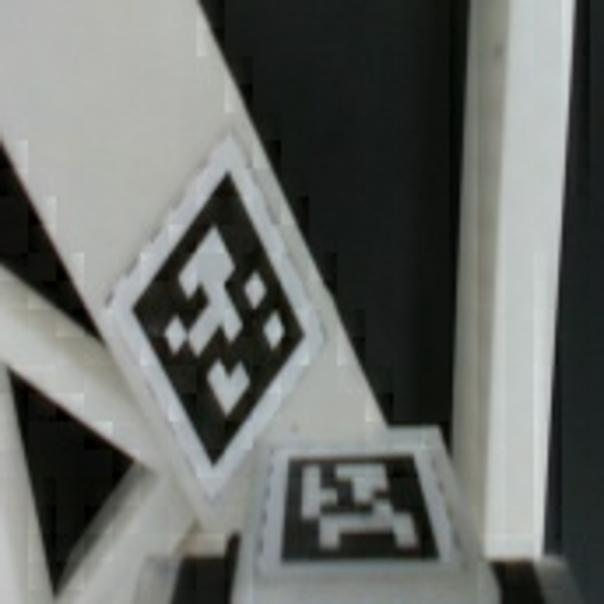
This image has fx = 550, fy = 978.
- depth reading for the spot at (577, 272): 20.2 cm
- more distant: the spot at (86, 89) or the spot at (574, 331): the spot at (574, 331)
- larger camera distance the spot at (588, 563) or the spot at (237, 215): the spot at (588, 563)
